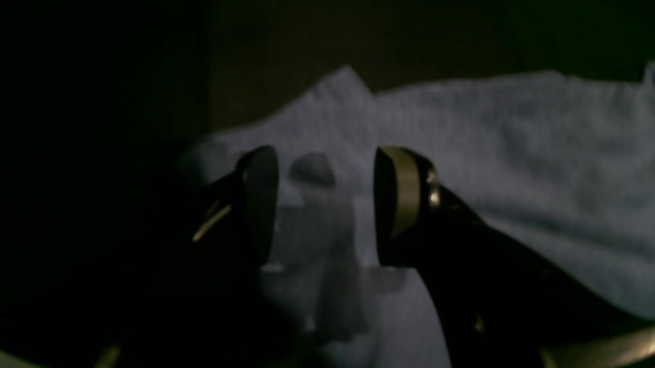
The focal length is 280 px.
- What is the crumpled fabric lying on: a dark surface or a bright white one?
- A dark surface
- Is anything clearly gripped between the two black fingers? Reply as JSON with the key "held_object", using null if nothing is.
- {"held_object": null}
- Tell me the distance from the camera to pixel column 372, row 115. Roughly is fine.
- Pixel column 372, row 115 has a depth from the camera of 190 millimetres.
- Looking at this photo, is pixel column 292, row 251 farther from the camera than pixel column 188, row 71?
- No.
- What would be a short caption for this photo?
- Gripper over grey cloth in dim light
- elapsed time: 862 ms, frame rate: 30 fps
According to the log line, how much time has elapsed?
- The elapsed time is 862 ms.
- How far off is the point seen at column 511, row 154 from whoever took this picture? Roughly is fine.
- The point seen at column 511, row 154 has a depth from the camera of 193 millimetres.
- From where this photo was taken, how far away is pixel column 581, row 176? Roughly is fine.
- The depth of pixel column 581, row 176 is 197 millimetres.
